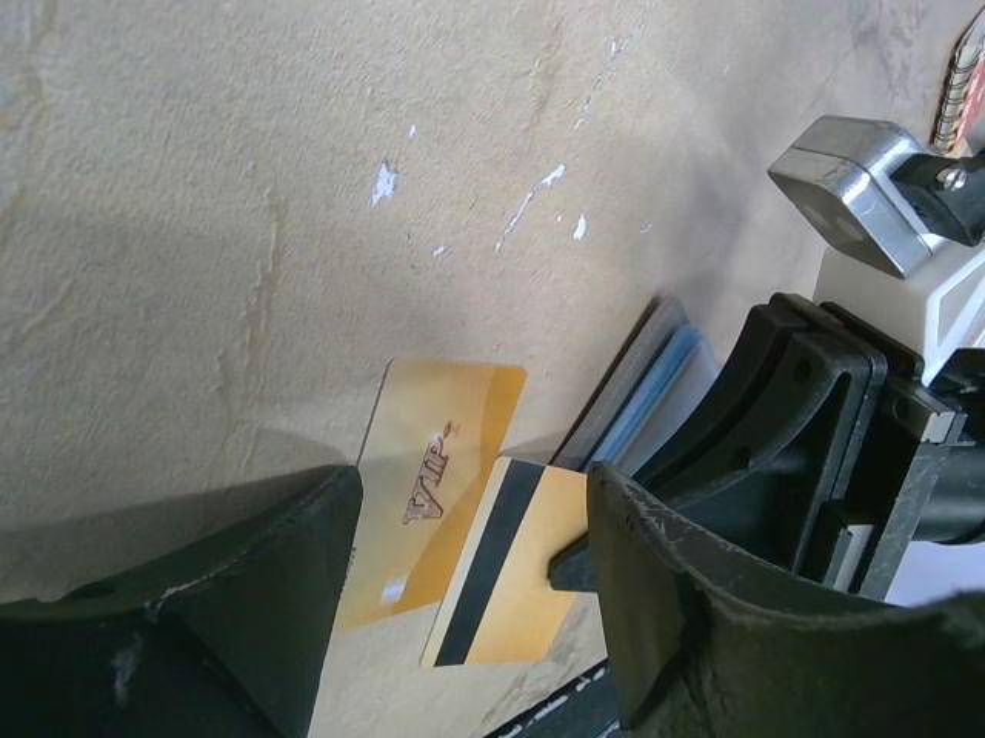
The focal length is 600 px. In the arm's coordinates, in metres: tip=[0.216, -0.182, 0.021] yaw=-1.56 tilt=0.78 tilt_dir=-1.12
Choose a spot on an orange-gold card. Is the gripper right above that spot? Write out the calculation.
Orange-gold card: pixel (442, 414)
Spot straight below the gripper: (415, 435)
Gap right in the image ≈ 0.009 m
Gap up in the image ≈ 0.003 m
Image right, in the arm's axes = (cos(yaw), sin(yaw)) = (cos(-1.56), sin(-1.56)) = (0.011, -1.000)
Image up, in the arm's axes = (-sin(yaw), cos(yaw)) = (1.000, 0.011)
Move = gap right × image right + gap up × image up = 0.009 × (0.011, -1.000) + 0.003 × (1.000, 0.011) = (0.003, -0.009) m
Goal = tip + move = (0.216, -0.182) + (0.003, -0.009) = (0.219, -0.191) m
Length of the move = √(0.003² + (-0.009)²) = 0.009 m
Lined up (within 0.02 m)? 0.009 < 0.02, so yes
